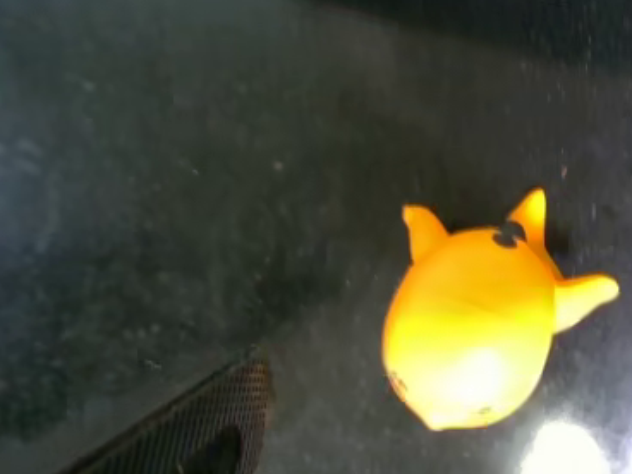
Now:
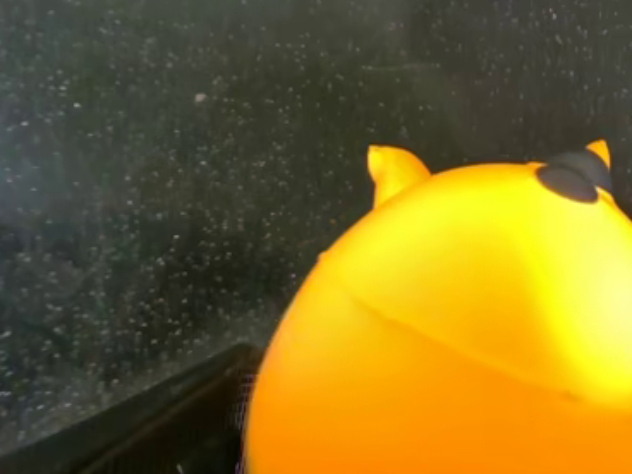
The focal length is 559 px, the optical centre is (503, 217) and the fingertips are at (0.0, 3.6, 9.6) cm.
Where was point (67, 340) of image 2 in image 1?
[198, 330]
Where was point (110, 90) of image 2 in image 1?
[217, 163]
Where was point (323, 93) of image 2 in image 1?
[362, 160]
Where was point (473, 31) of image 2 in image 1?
[457, 113]
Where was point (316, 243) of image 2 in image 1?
[361, 260]
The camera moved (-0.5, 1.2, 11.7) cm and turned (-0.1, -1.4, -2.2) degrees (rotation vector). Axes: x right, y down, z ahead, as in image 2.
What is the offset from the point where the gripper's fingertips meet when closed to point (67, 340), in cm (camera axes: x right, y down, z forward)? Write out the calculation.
Match in image 1: (198, 330)
Lens distortion: small
Without the rotation = (198, 330) rotated by (0.1, 1.4, 2.2) degrees = (212, 316)
Parallax in x = 212 - 67 = 145 px
Pixels from centre = 212 - 503 = -291 px
Depth = (focal length * move right - pixels from centre * move ahead) / parallax = (559 * (-0.5) - (-291) * 11.7) / 145 = (-279.5 - (-3404.7)) / 145 = 3125.2 / 145 = 21.6 cm
Right of the camera: about -17.1 cm
Down from the camera: about 4.8 cm
Offset = (right, down, depth) - fingertips = (-17.1, 4.8, 21.6) - (0.0, 3.6, 9.6) = (-17.1, 1.2, 12.0) cm
Is that point where the fingertips would close? no
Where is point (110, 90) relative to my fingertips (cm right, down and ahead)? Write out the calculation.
Match in image 1: (217, 163)
Lens distortion: small
Without the rotation = (217, 163) rotated by (0.1, 1.4, 2.2) degrees = (236, 152)
Parallax in x = 236 - 110 = 126 px
Pixels from centre = 236 - 503 = -267 px
Depth = (focal length * move right - pixels from centre * move ahead) / parallax = (559 * (-0.5) - (-267) * 11.7) / 126 = (-279.5 - (-3123.9)) / 126 = 2844.4 / 126 = 22.6 cm
Right of the camera: about -16.1 cm
Down from the camera: about -5.2 cm
Offset = (right, down, depth) - fingertips = (-16.1, -5.2, 22.6) - (0.0, 3.6, 9.6) = (-16.1, -8.8, 13.0) cm
Is that point where the fingertips would close? no
